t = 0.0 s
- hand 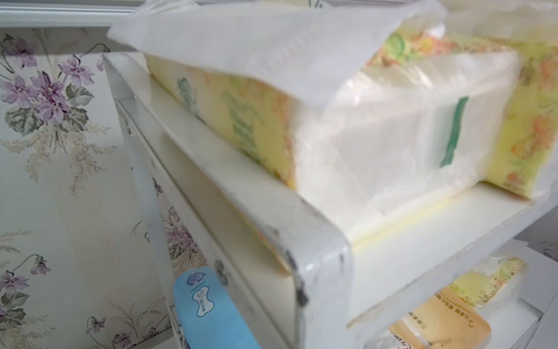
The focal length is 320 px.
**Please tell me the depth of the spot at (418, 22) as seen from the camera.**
9.1 centimeters.

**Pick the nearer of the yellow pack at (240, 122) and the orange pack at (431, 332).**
The yellow pack.

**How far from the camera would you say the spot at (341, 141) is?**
7.2 centimeters.

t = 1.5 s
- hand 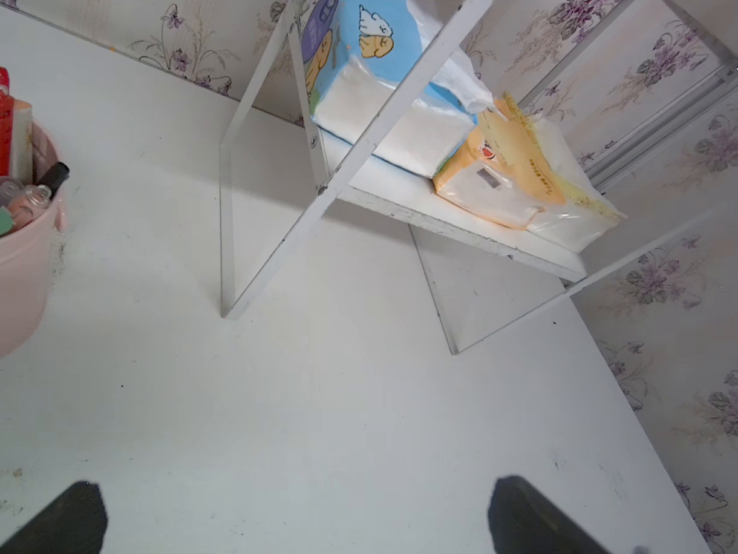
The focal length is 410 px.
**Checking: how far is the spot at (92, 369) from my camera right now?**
24.4 centimeters.

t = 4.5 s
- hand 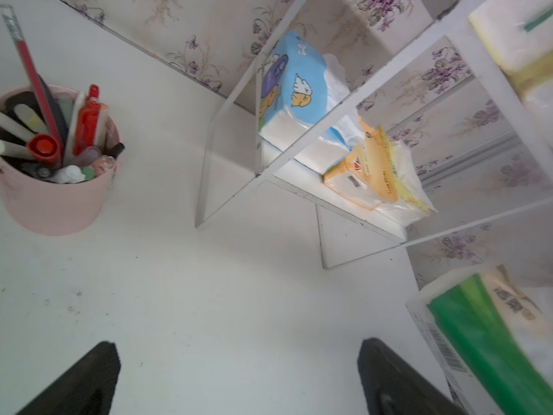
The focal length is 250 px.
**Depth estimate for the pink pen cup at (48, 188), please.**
17.2 centimeters.

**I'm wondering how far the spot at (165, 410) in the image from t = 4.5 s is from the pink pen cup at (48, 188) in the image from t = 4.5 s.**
24.1 centimeters.

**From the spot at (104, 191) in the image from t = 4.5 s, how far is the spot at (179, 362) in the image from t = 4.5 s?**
20.2 centimeters.

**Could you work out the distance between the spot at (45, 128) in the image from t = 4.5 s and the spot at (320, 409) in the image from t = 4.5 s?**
48.4 centimeters.

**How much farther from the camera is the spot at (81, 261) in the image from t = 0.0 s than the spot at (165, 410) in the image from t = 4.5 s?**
12.5 centimeters.

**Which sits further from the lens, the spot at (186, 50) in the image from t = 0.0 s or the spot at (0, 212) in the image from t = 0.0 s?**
The spot at (0, 212) in the image from t = 0.0 s.

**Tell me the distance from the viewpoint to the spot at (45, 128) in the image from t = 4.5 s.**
19.6 centimeters.

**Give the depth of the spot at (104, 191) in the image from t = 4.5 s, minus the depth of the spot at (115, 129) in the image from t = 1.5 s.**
-11.7 centimeters.

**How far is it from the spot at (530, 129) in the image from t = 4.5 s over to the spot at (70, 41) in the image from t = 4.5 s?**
55.2 centimeters.

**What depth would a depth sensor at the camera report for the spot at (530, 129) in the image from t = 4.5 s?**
23.4 centimeters.

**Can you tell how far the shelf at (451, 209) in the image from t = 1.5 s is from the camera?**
30.3 centimeters.

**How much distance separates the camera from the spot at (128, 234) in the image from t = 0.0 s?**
40.6 centimeters.

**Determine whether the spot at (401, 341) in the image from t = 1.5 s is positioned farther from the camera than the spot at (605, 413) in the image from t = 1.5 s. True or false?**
False.

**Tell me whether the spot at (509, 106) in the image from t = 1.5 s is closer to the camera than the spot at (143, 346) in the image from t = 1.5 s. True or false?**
False.

